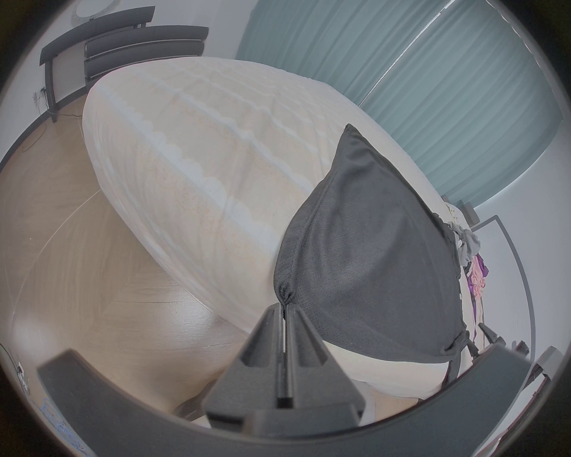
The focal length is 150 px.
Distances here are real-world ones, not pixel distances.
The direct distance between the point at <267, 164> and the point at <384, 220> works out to 181 mm.
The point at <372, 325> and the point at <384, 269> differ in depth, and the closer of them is the point at <372, 325>.
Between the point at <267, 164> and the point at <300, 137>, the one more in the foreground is the point at <267, 164>.
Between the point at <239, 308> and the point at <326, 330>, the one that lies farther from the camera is the point at <239, 308>.
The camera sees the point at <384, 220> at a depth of 203 mm.
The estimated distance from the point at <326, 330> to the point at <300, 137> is 239 mm.
